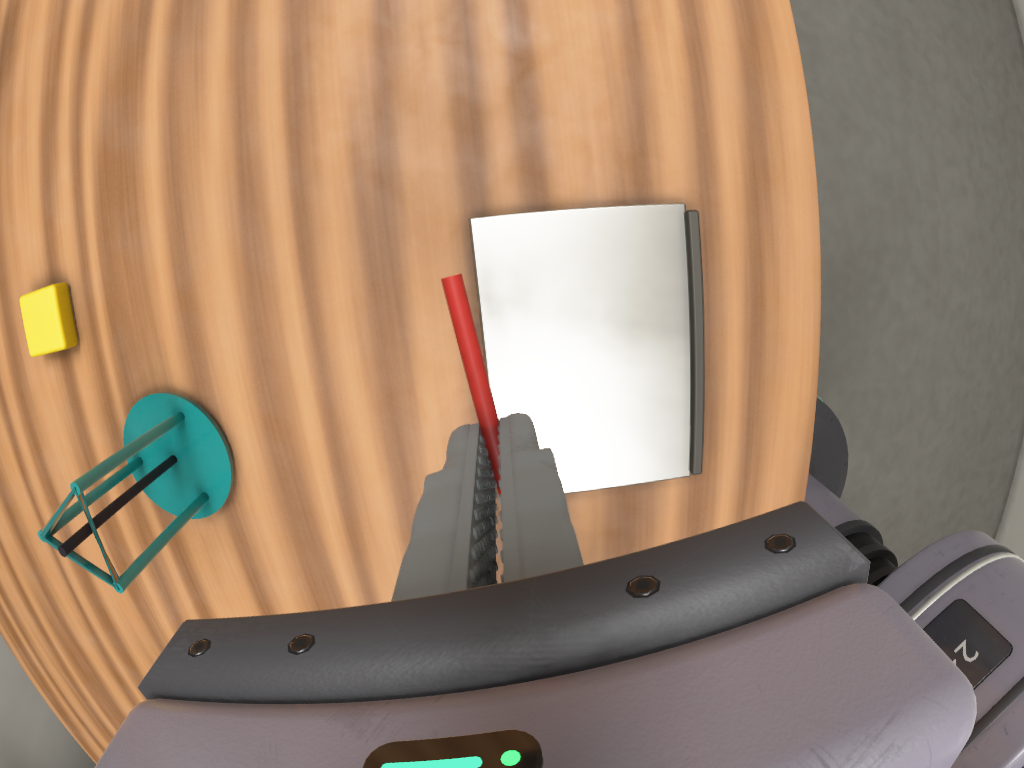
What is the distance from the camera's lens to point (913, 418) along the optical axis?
1158 mm

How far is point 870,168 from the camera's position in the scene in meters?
0.97

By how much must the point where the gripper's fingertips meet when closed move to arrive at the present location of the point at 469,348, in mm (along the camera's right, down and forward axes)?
(-9, -35, -17)

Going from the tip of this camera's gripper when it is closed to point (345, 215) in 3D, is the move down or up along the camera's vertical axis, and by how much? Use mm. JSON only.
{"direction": "up", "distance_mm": 124}

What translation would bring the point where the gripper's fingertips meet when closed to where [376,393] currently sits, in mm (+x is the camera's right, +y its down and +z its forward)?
(-80, -18, 132)

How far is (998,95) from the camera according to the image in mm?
890

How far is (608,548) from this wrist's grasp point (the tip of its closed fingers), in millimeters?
208

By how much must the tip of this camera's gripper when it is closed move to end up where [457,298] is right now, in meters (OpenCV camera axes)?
(-0.012, -0.051, -0.022)

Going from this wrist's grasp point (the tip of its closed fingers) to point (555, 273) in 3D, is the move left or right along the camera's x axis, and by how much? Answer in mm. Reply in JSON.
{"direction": "right", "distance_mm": 30}

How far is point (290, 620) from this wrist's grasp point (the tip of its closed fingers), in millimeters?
117

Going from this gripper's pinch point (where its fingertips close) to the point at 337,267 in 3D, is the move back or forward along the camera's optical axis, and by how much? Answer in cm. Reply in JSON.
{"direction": "forward", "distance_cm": 10.9}

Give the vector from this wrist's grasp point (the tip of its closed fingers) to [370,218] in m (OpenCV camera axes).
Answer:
(-0.079, -0.122, 0.102)

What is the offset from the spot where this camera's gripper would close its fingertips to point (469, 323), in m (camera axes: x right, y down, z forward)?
(-0.008, -0.043, -0.018)

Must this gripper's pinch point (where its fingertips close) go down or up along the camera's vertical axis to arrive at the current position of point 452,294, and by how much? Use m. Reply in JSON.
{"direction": "up", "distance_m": 0.052}

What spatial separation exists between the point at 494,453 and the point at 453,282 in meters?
0.06

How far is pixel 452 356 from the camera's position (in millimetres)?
311

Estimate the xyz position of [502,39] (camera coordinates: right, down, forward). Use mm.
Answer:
(-6, -205, 259)

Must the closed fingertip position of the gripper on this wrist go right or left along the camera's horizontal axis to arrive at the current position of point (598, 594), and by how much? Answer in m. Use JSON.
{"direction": "right", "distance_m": 0.017}
